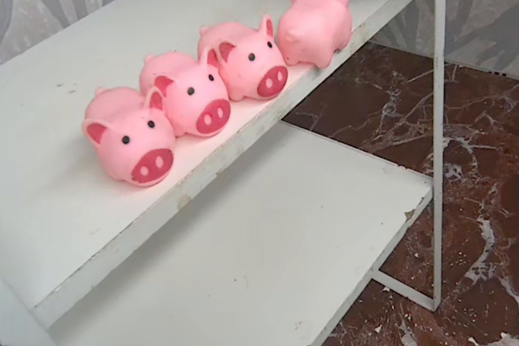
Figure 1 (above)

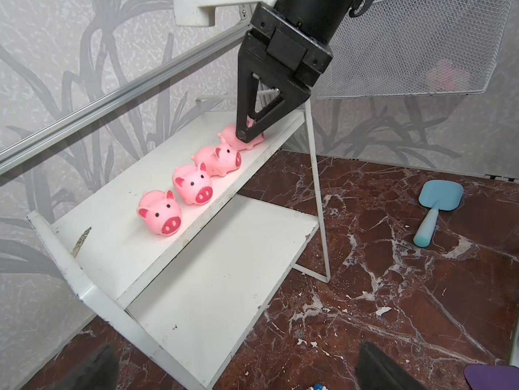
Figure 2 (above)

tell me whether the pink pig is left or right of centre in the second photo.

left

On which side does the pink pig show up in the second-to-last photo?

left

